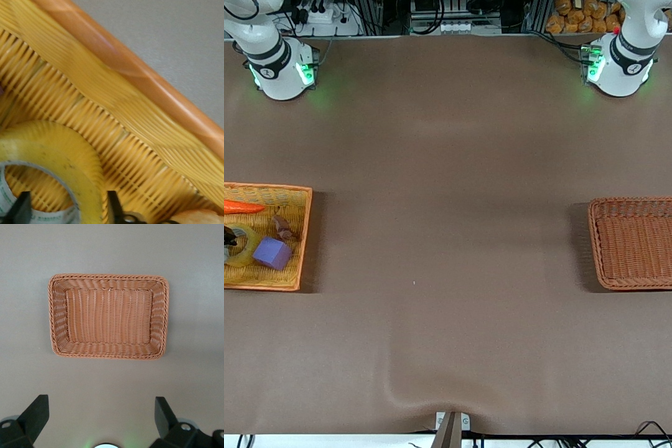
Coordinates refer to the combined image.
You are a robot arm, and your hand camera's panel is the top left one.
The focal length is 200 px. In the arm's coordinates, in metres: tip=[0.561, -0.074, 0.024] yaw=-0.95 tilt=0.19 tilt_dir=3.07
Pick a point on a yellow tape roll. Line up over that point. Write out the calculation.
Yellow tape roll: at (34, 182)
Spot straight below the gripper: (73, 184)
Error right in the picture ~ -0.037 m
Error up in the picture ~ 0.000 m
Picture right, in the arm's axes = (cos(yaw), sin(yaw)) = (cos(-0.95), sin(-0.95)) = (0.582, -0.813)
Picture up, in the arm's axes = (-sin(yaw), cos(yaw)) = (0.813, 0.582)
Move = error right * picture right + error up * picture up = -0.037 * (0.582, -0.813) + 0.000 * (0.813, 0.582) = (-0.022, 0.030) m
Target = tip + move = (0.561, -0.074) + (-0.022, 0.030) = (0.539, -0.044) m
Distance to move = sqrt((-0.022)**2 + 0.030**2) = 0.037 m
Already lined up (within 0.02 m)? 0.037 >= 0.02, so no
